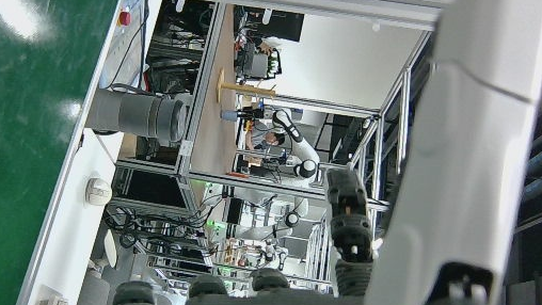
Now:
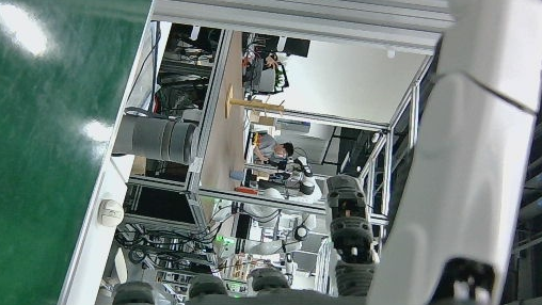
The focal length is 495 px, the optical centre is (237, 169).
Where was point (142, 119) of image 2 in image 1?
[129, 96]
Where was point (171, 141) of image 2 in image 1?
[157, 117]
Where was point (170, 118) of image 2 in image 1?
[157, 95]
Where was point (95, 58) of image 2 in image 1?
[72, 11]
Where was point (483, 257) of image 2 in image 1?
moved
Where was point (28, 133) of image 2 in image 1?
out of view
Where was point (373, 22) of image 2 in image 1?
out of view
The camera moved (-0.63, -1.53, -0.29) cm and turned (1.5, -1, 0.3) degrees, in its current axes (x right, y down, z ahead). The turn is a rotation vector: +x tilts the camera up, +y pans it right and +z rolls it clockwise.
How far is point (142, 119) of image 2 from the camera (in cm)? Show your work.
In image 1: (129, 96)
Lens distortion: small
Without the rotation = (129, 96) rotated by (-1.5, 1, -0.3) degrees = (138, 110)
Shift in y = 110 - 119 = -9 px, too small to triangulate
Estimated depth: about 86.9 cm
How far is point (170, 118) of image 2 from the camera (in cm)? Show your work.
In image 1: (157, 95)
Lens distortion: small
Without the rotation = (157, 95) rotated by (-1.5, 1, -0.3) degrees = (166, 109)
Shift in y = 109 - 118 = -9 px, too small to triangulate
Estimated depth: about 87.6 cm
